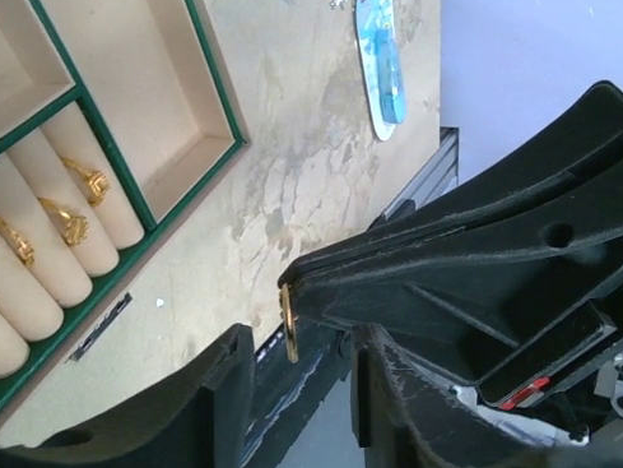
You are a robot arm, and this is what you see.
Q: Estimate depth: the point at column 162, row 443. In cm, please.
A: Around 6.9 cm.
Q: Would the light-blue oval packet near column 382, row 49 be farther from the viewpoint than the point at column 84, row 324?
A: Yes
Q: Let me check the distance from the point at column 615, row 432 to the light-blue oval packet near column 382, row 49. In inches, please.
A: Roughly 31.4 in.
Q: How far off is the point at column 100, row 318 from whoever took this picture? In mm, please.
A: Estimated at 208 mm.
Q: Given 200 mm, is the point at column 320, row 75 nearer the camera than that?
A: No
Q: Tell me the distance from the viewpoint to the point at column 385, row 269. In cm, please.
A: The point at column 385, row 269 sits about 15.9 cm away.
